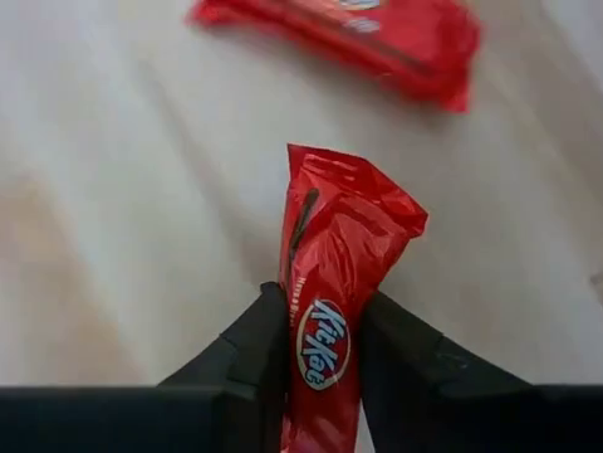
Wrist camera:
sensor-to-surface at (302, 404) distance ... 9 centimetres
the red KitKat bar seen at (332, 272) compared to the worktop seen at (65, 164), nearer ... the red KitKat bar
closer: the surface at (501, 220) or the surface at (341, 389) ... the surface at (341, 389)
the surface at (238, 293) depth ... 12 centimetres
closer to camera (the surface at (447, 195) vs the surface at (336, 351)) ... the surface at (336, 351)
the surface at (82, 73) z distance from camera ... 12 centimetres
